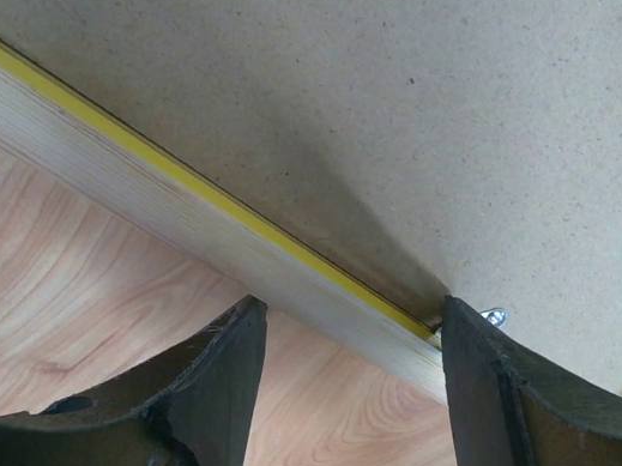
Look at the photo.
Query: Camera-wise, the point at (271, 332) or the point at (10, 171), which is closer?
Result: The point at (10, 171).
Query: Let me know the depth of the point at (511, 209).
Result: 141 mm.
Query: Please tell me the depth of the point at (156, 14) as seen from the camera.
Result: 110 mm.
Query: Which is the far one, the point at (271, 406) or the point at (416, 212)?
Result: The point at (271, 406).
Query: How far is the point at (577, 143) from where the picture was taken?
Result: 132 mm.
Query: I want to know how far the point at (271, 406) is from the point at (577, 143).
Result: 126 mm.
